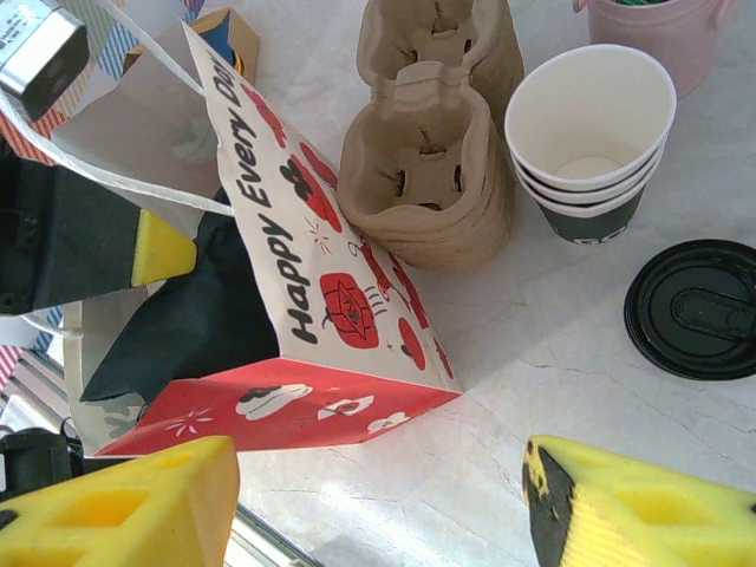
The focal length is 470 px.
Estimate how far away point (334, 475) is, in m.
0.430
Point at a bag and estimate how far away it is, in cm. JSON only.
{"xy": [360, 365], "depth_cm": 22.6}
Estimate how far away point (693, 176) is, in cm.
35.9
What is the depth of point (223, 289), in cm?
21.9
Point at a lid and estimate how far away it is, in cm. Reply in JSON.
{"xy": [691, 300], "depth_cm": 31.1}
